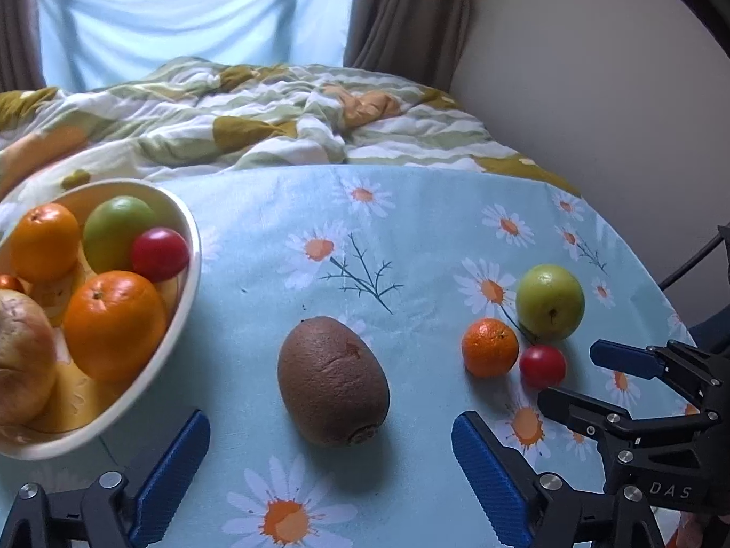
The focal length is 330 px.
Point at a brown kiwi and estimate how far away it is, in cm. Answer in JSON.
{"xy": [333, 384], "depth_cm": 13.7}
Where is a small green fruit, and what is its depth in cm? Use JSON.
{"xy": [110, 231], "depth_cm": 14.8}
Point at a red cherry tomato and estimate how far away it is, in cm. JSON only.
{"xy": [158, 252], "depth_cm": 14.9}
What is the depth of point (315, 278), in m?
0.208
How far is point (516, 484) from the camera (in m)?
0.066
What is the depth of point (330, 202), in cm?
24.9
